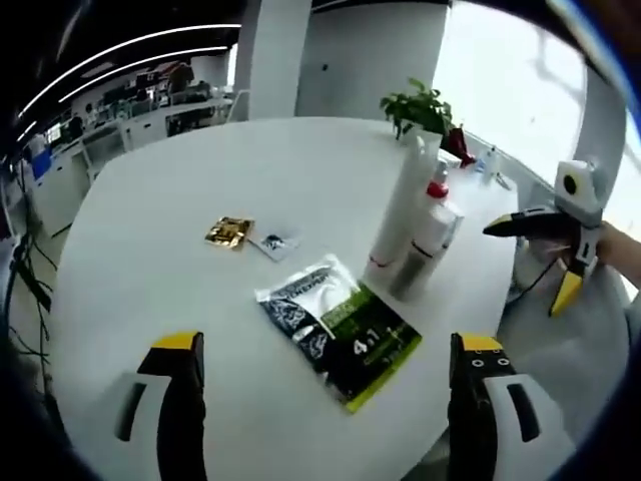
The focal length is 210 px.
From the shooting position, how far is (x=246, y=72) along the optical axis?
1.94 meters

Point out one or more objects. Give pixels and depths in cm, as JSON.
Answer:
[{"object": "table", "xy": [180, 200], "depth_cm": 34.1}]

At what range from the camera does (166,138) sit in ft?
2.19

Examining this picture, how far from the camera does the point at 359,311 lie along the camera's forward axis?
0.23 m

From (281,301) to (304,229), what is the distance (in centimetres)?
13.1

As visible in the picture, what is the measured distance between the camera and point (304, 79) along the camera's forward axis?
285.9 cm

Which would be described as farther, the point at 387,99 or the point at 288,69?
the point at 288,69

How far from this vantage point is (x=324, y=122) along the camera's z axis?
1005 mm

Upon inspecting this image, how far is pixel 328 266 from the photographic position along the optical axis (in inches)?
10.81

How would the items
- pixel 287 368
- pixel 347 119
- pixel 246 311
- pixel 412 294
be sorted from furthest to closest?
pixel 347 119
pixel 412 294
pixel 246 311
pixel 287 368

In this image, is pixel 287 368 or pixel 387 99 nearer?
pixel 287 368

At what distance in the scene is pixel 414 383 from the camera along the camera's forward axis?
0.554 ft

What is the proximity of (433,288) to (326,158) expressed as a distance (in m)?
0.45

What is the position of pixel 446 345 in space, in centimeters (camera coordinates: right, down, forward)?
(14.7, 12.7, 20.3)

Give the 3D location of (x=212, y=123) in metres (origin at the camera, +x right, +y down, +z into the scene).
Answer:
(-1.689, -1.757, 2.517)

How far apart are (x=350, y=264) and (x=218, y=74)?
532.9cm

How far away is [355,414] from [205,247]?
27.6cm

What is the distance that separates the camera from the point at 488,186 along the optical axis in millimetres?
754
